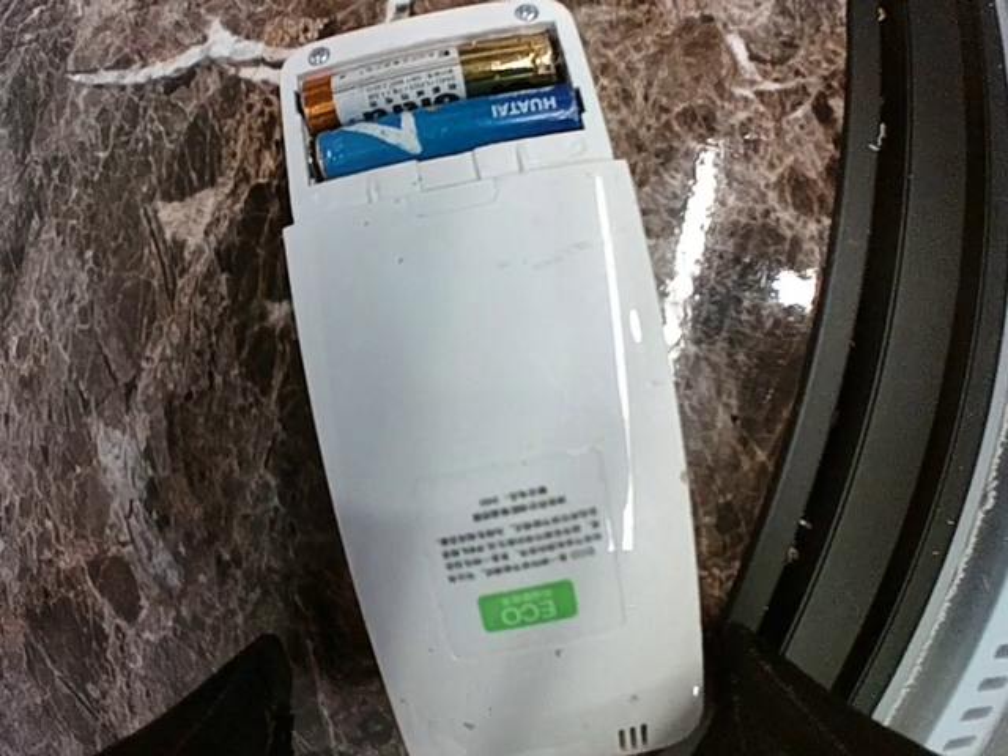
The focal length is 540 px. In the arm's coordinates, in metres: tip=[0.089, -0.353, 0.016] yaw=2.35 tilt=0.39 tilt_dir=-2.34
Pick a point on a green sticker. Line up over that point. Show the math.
Green sticker: at (552, 602)
Going straight down, the gripper lands at: (503, 666)
Gap right in the picture ~ 0.007 m
Gap up in the picture ~ 0.020 m
Picture right, in the arm's axes = (cos(yaw), sin(yaw)) = (cos(2.35), sin(2.35)) = (-0.703, 0.711)
Picture up, in the arm's axes = (-sin(yaw), cos(yaw)) = (-0.711, -0.703)
Move = gap right * picture right + gap up * picture up = 0.007 * (-0.703, 0.711) + 0.020 * (-0.711, -0.703) = (-0.019, -0.009) m
Target = tip + move = (0.089, -0.353) + (-0.019, -0.009) = (0.070, -0.362) m
Length of the move = sqrt((-0.019)**2 + (-0.009)**2) = 0.021 m
Lined up before moving (within 0.02 m)? 0.021 >= 0.02, so no
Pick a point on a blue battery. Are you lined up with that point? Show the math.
Blue battery: at (460, 126)
Going straight down, the gripper lands at: (503, 666)
Gap right in the picture ~ -0.006 m
Gap up in the picture ~ 0.093 m
Picture right, in the arm's axes = (cos(yaw), sin(yaw)) = (cos(2.35), sin(2.35)) = (-0.703, 0.711)
Picture up, in the arm's axes = (-sin(yaw), cos(yaw)) = (-0.711, -0.703)
Move = gap right * picture right + gap up * picture up = -0.006 * (-0.703, 0.711) + 0.093 * (-0.711, -0.703) = (-0.062, -0.070) m
Target = tip + move = (0.089, -0.353) + (-0.062, -0.070) = (0.027, -0.423) m
Length of the move = sqrt((-0.062)**2 + (-0.070)**2) = 0.094 m
Lined up (within 0.02 m)? 0.094 >= 0.02, so no
